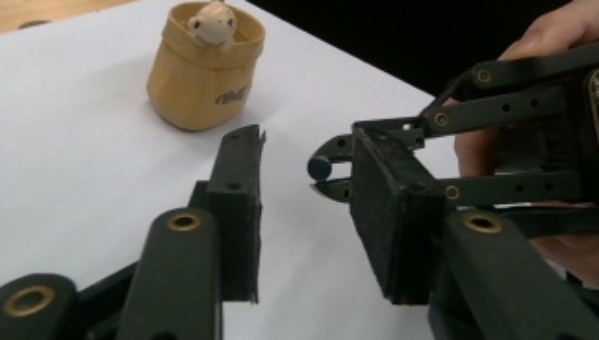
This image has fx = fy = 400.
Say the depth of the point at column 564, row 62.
15 centimetres.
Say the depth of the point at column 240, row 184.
8 centimetres.
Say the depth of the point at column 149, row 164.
28 centimetres.
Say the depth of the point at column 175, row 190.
27 centimetres.
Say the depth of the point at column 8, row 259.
20 centimetres.
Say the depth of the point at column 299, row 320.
23 centimetres.
